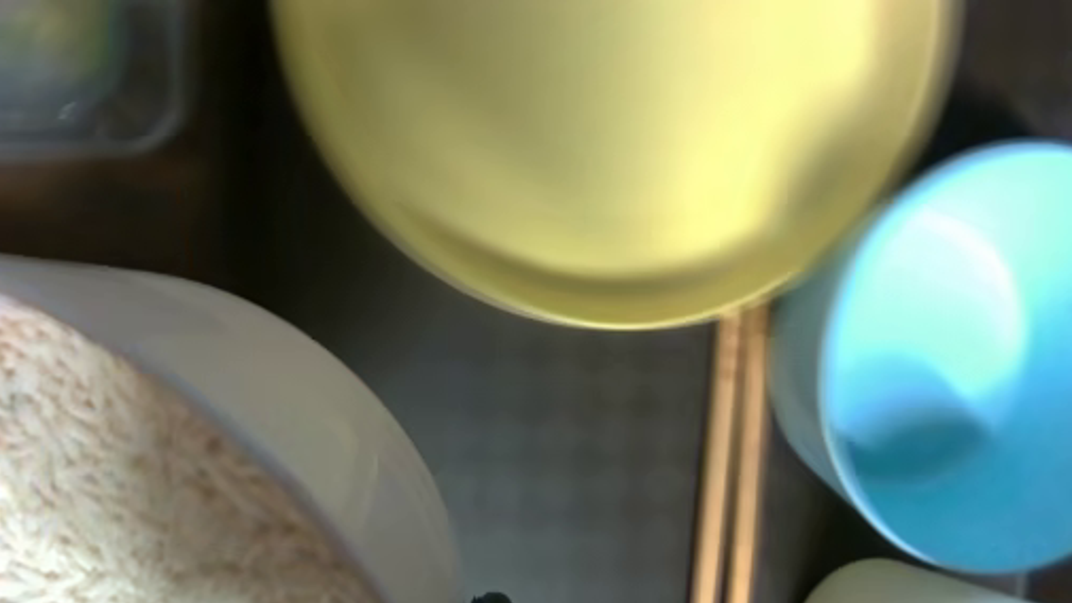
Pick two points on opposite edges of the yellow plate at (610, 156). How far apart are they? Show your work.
Physical size ≈ 16.2 cm
Edges: (332, 164), (903, 164)
Size in pixels = 903 − 332 = 571 px
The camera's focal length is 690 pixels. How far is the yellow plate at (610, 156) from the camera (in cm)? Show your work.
Depth = focal length × physical size / size in pixels = 690 × 16.2 / 571 = 19.6 cm
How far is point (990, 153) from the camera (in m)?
0.177
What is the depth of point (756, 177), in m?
0.211
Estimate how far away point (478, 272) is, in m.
0.193
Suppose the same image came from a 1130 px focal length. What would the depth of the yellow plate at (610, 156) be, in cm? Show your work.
Depth = focal length × physical size / size in pixels = 1130 × 16.2 / 571 = 32.1 cm
